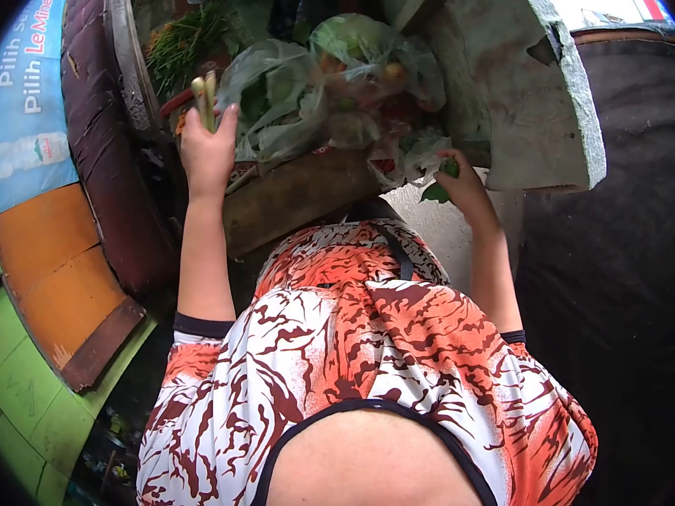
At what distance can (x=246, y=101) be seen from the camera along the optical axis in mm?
487

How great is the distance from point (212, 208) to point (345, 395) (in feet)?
0.823

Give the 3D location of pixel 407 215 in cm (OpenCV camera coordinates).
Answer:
(38.1, -20.5, 136.6)

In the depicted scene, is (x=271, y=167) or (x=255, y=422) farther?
(x=271, y=167)

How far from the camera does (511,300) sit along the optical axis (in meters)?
0.347

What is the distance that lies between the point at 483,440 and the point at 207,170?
1.218ft

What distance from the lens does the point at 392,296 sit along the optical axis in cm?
22.9

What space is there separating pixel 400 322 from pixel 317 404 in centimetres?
9.6

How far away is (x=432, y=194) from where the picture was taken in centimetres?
44.1

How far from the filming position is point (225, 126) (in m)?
0.281

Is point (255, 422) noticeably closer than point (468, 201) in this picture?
Yes

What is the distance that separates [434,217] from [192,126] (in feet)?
4.346

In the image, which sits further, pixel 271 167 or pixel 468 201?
pixel 271 167

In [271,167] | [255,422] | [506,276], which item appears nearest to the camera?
[255,422]

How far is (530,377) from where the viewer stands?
0.529 ft

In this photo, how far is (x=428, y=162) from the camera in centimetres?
46.1

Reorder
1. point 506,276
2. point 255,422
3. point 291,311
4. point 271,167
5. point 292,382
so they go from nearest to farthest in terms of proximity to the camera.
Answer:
point 255,422 < point 292,382 < point 291,311 < point 506,276 < point 271,167

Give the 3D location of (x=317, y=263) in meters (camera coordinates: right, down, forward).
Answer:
(-0.026, 0.014, 0.336)

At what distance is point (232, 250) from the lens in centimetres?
63.7

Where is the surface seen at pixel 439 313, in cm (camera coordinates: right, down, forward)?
(8.8, 5.3, 20.8)

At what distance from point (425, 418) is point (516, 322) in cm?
30.7

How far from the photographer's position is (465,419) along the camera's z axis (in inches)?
5.52

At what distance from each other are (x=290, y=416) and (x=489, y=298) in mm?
338
